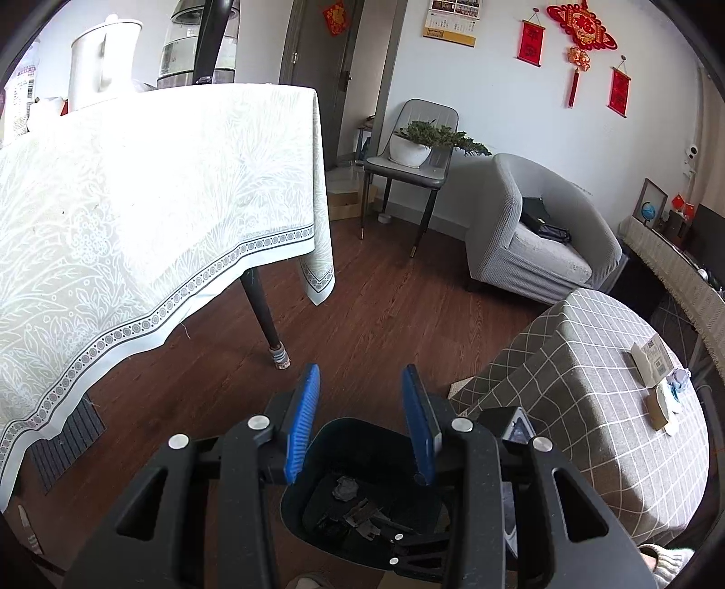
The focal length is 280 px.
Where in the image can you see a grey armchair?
(535, 236)

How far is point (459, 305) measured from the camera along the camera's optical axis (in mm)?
1173

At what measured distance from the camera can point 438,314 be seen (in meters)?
1.10

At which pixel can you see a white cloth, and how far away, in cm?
(136, 218), 19.9 cm

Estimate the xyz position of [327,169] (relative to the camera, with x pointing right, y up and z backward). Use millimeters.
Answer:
(-329, 1330, -2605)

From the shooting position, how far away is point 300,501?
0.45m

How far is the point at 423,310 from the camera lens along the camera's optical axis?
1110 millimetres

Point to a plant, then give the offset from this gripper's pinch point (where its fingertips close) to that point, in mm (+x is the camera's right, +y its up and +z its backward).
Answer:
(418, 155), offset (295, 774, -1130)

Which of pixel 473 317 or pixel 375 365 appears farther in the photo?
pixel 473 317

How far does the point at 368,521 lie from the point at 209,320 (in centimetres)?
80.6

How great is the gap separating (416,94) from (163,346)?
5.956ft

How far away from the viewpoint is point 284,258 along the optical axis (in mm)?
452

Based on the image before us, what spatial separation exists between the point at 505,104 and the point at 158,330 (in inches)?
71.51

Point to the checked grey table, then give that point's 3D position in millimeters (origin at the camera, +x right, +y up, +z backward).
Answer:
(590, 399), at (244, -105, -205)

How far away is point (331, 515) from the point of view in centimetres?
48.6

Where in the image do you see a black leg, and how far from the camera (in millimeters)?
[265, 312], 648 millimeters

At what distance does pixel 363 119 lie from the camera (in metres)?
2.52

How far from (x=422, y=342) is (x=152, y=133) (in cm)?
95.1

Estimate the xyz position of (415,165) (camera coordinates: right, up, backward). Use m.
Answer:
(0.289, 0.705, -1.319)

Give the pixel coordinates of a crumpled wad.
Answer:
(680, 377)

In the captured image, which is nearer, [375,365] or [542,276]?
[375,365]

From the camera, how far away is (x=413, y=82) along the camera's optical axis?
128.6 cm

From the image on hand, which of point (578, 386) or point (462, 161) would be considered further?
point (462, 161)
